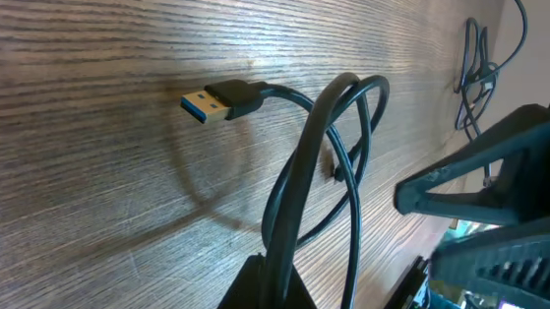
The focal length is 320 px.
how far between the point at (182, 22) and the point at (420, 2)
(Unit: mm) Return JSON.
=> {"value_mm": 293}
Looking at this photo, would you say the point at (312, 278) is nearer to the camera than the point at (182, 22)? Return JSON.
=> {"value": false}
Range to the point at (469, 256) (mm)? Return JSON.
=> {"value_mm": 115}
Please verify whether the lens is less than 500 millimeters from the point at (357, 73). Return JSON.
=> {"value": true}
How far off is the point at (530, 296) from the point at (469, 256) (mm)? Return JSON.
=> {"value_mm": 30}
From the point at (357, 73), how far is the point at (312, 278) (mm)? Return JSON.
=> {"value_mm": 172}
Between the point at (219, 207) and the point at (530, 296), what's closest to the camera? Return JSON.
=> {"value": "point at (530, 296)"}
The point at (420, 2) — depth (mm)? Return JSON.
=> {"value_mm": 329}
